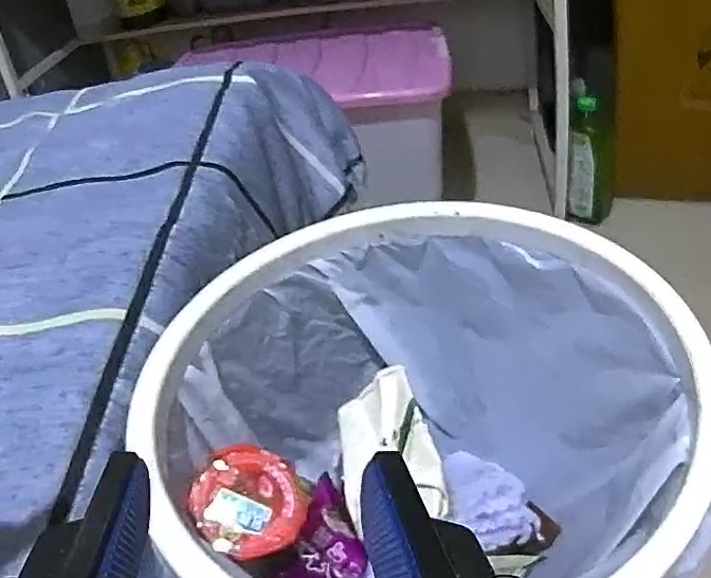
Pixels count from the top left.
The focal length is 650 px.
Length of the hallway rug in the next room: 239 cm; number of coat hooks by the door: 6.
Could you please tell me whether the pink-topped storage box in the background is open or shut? It is shut.
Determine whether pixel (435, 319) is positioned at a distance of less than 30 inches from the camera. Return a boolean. True
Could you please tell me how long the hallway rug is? The hallway rug is 239 cm long.
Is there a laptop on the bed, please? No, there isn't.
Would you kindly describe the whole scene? A gripper is held over a round white bin with a liner, which has some rubbish at the bottom. To the left is a bed or similar surface covered in blue fabric with dark and pale lines. Behind are a pink-topped storage box, a shelving frame and a green bottle on the floor.
